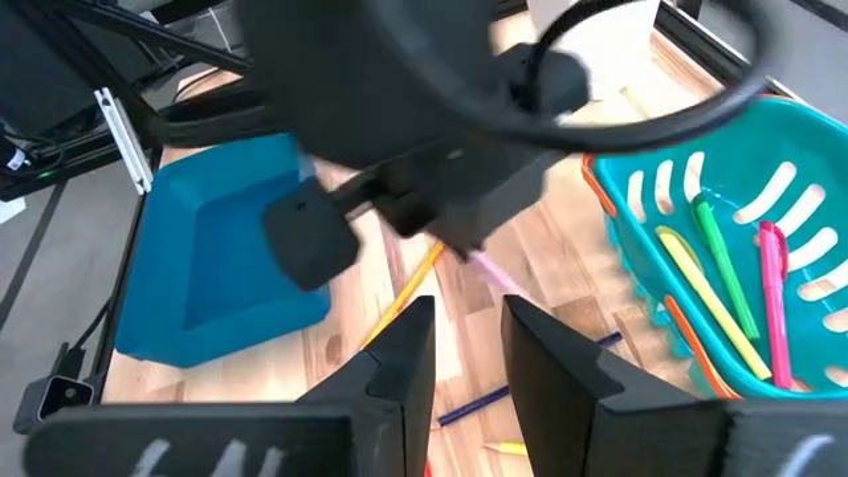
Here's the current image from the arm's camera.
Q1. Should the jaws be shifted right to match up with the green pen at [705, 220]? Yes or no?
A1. Yes

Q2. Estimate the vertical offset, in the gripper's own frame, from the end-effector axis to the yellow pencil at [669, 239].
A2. 7.6 centimetres down

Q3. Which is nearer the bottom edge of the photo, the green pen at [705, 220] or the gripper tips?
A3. The gripper tips

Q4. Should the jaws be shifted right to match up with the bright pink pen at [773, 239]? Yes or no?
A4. Yes

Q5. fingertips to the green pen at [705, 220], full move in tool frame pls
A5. 22.7 centimetres right, 6.0 centimetres down, 25.9 centimetres forward

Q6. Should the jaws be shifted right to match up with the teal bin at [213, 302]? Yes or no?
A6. No

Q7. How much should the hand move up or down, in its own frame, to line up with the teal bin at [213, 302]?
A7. 17.5 centimetres down

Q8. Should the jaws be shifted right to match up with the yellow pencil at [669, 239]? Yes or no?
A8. Yes

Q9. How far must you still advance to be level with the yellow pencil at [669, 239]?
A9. 25.5 centimetres

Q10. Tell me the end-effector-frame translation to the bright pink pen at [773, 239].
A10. 26.6 centimetres right, 6.6 centimetres down, 22.8 centimetres forward

